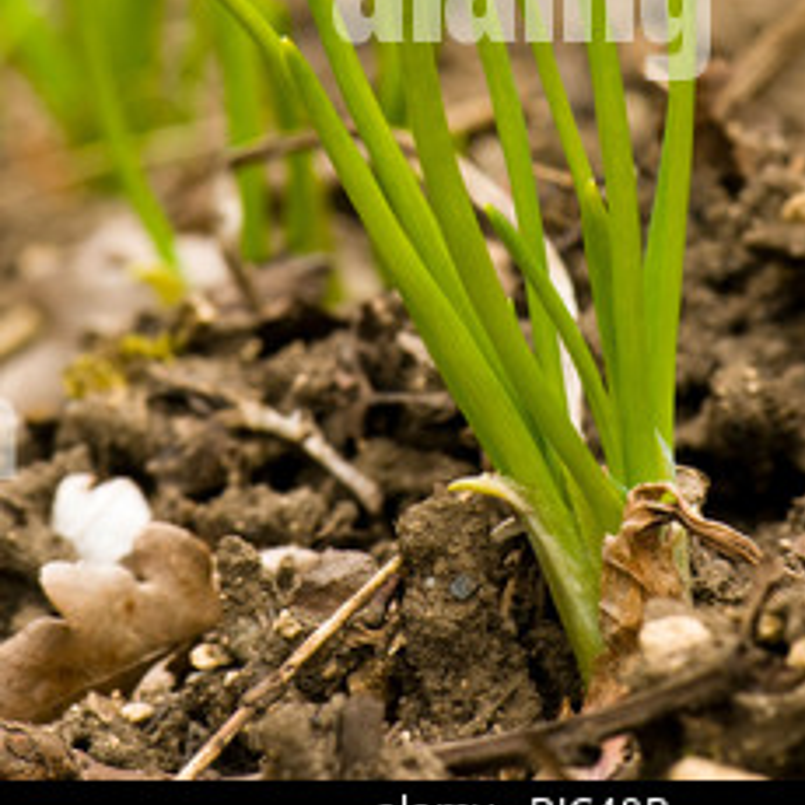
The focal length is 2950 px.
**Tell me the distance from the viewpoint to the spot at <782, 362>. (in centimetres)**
~39.0 cm.

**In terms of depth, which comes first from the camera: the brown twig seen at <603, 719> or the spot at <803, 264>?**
The brown twig seen at <603, 719>.

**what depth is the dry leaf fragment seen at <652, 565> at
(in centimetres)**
~33.3 cm.

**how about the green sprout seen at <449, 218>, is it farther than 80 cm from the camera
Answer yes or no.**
No.

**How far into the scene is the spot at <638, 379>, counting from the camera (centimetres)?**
~33.4 cm.

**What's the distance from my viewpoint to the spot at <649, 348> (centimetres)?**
~34.4 cm.

